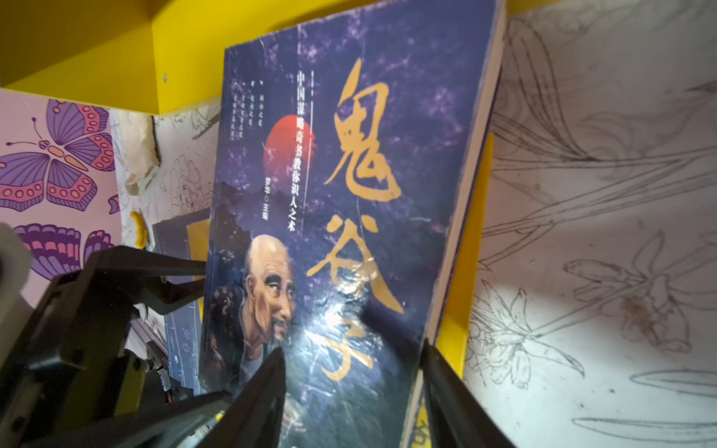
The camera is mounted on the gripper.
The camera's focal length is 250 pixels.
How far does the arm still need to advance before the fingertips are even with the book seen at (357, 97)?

Measured along the approach axis, the fingertips are short of the book seen at (357, 97) by 46mm.

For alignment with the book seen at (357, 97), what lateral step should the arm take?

I need to move sideways to line up with the book seen at (357, 97), and the move is 4mm right.

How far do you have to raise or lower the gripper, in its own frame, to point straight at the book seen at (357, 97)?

In the end effector's frame, the book seen at (357, 97)'s up/down displacement from the approach line is 83mm up.

